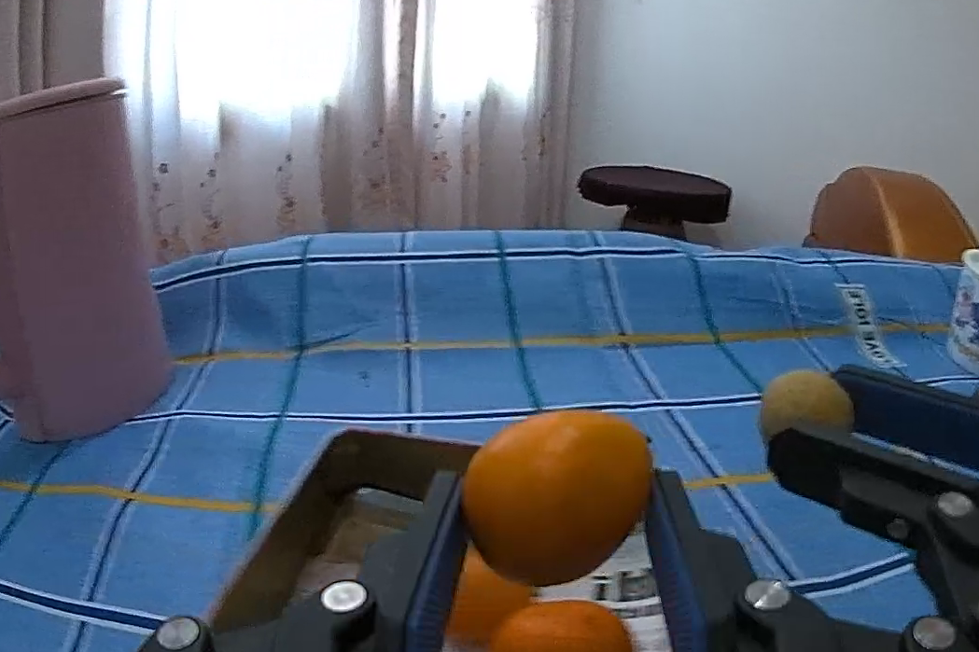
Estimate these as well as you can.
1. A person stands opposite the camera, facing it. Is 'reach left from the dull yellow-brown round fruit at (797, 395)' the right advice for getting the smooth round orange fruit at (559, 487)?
No.
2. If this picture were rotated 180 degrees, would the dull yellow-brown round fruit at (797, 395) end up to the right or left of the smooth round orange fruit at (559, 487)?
Left.
